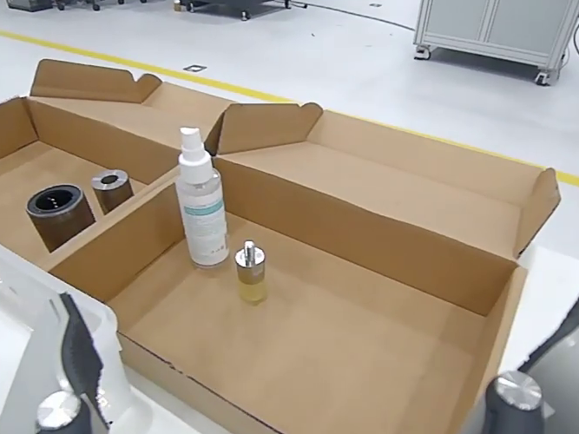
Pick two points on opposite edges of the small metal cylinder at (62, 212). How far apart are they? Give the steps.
Physical size ≈ 5.0 cm
Opposite edges: (35, 227), (86, 200)
Size in pixels = √((86 − 35)² + (227 − 200)²) = 58 px
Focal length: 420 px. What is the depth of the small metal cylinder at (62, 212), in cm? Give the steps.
Distance = focal length × physical size ÷ size in pixels = 420 × 5.0 ÷ 58 = 36.2 cm
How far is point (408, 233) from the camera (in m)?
0.381
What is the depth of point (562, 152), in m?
1.937
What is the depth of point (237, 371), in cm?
33.9
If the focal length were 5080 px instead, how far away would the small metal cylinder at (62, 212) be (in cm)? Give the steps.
Distance = focal length × physical size ÷ size in pixels = 5080 × 5.0 ÷ 58 = 437.9 cm
